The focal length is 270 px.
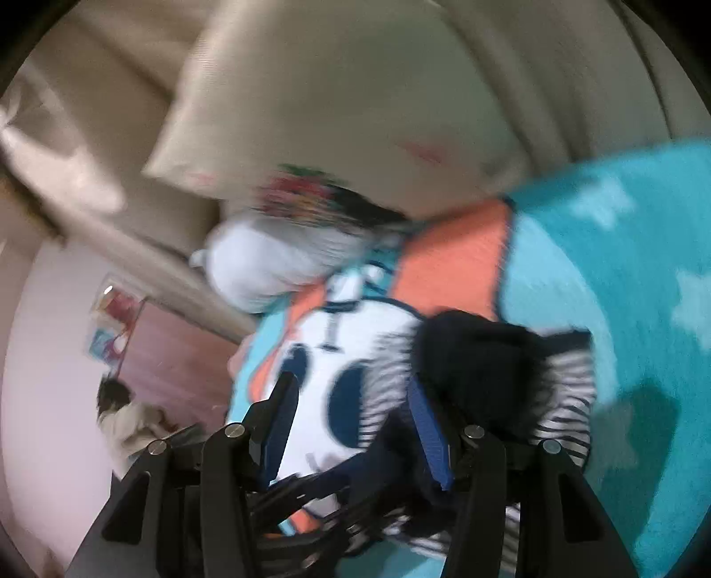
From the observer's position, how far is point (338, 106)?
13.9 centimetres

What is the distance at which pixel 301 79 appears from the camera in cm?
11.8

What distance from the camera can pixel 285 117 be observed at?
0.145 metres

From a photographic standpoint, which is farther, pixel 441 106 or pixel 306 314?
pixel 306 314

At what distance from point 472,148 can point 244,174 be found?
193mm

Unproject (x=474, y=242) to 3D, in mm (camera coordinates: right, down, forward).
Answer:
(110, -56, 223)

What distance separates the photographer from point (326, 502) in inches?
8.53

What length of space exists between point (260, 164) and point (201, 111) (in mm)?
70

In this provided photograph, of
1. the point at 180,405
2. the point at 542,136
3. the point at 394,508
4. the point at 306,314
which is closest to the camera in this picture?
the point at 394,508

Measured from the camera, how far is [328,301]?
40.8 cm

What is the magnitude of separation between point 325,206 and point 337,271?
17.9 centimetres

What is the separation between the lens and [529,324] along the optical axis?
156 millimetres

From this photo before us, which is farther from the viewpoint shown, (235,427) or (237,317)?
(237,317)

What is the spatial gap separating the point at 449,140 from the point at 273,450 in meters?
0.213

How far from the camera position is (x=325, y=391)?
1.016 ft

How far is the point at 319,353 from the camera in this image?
36.0 cm

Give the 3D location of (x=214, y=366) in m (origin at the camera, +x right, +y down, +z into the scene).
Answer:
(-0.970, 0.425, 1.726)
